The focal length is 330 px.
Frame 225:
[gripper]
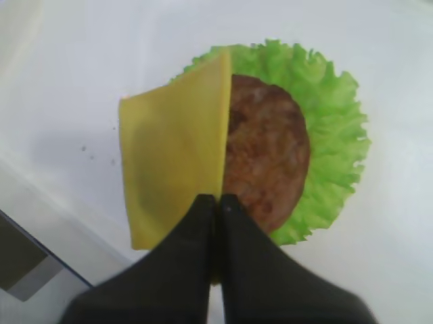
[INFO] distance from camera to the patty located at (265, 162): 0.16 m
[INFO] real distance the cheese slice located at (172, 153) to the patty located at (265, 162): 0.05 m
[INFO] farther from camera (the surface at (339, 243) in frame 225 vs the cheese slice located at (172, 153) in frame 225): The surface at (339, 243) in frame 225
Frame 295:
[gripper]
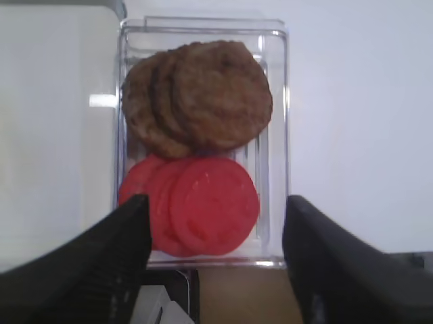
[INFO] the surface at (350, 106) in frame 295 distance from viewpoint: 0.31 m
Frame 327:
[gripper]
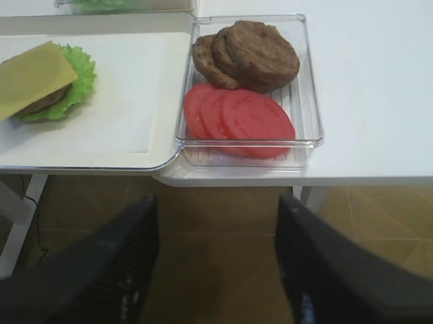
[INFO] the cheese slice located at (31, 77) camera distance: 0.36 m
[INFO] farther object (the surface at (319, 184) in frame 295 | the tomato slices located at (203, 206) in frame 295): The surface at (319, 184) in frame 295
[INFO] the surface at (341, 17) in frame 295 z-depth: 0.32 m
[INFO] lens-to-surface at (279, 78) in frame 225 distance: 0.17 m
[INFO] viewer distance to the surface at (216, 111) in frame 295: 0.25 m
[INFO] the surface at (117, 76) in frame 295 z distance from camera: 0.30 m
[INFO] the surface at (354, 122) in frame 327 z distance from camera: 0.36 m
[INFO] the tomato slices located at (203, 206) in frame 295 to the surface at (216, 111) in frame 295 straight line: 0.08 m
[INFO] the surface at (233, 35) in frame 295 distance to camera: 0.29 m
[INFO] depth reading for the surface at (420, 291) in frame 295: 0.06 m
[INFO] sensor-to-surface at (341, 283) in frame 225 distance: 0.19 m
